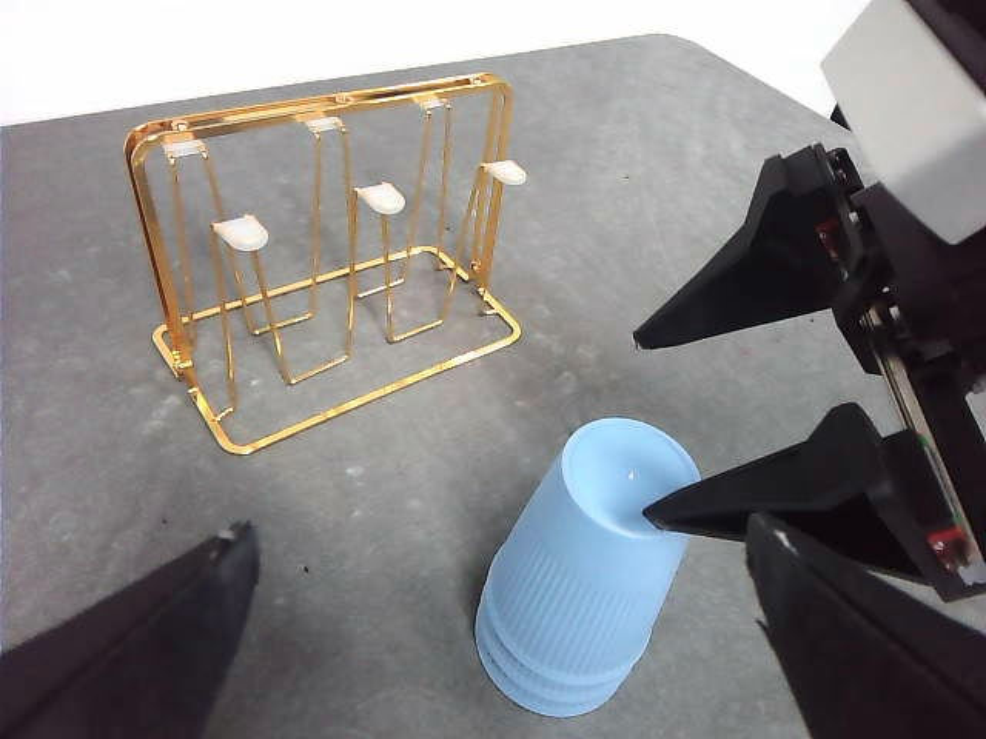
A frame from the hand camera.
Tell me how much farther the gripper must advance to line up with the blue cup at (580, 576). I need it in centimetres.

13.0 cm

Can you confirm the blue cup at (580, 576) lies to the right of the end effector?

Yes

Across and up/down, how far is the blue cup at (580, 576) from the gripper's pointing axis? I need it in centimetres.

Right by 2.9 cm, then down by 10.5 cm

